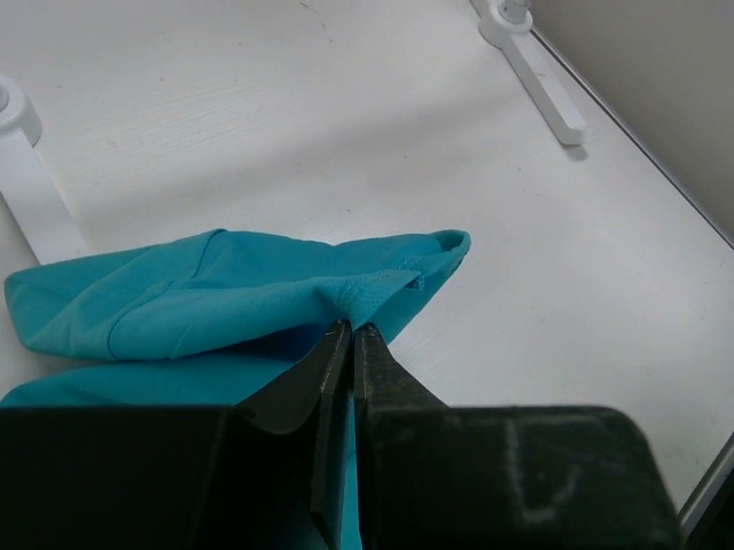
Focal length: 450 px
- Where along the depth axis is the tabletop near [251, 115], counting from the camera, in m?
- The depth is 0.390 metres.
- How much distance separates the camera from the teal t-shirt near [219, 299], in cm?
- Close to 22.4 centimetres.
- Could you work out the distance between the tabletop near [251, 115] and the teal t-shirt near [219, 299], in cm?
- It comes to 22.9 centimetres.
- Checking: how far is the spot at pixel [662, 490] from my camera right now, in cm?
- I'd estimate 3.1 centimetres.
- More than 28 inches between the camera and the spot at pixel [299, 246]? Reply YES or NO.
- NO
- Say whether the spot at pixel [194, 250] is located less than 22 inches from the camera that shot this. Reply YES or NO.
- YES
